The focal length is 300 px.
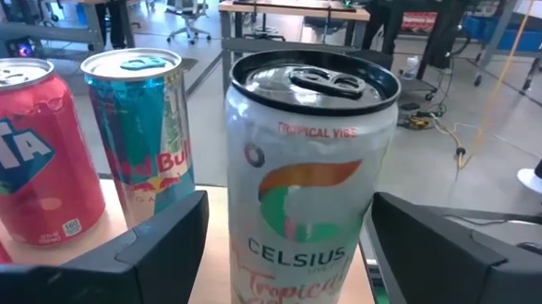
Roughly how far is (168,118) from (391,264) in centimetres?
13.2

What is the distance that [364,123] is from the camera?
0.08m

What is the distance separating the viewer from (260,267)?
10.7cm

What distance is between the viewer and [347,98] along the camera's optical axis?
0.300ft

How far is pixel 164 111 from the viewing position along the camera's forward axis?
0.16 metres

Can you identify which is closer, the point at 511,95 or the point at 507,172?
the point at 507,172

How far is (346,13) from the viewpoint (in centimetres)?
164.4

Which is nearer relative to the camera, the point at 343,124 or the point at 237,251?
the point at 343,124

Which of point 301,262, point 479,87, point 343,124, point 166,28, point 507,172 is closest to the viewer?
point 343,124

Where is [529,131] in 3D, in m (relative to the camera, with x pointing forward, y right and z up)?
(2.589, 2.214, 0.178)

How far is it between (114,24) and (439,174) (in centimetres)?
323.3

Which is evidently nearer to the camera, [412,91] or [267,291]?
[267,291]

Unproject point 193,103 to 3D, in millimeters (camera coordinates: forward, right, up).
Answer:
(2620, -685, 427)

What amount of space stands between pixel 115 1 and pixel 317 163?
135.82 inches

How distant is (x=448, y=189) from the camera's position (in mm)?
1888

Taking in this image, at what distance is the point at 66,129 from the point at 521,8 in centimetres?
432.3

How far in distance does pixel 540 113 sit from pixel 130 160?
12.617 ft

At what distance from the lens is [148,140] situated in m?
0.17

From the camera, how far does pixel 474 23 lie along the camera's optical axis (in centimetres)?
334.4

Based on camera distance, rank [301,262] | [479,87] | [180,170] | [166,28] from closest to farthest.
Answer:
[301,262], [180,170], [479,87], [166,28]

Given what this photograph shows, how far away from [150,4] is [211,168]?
315.1 centimetres

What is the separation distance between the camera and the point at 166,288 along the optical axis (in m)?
0.07

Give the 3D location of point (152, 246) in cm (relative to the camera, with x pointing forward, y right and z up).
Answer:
(6.4, -2.6, -2.1)
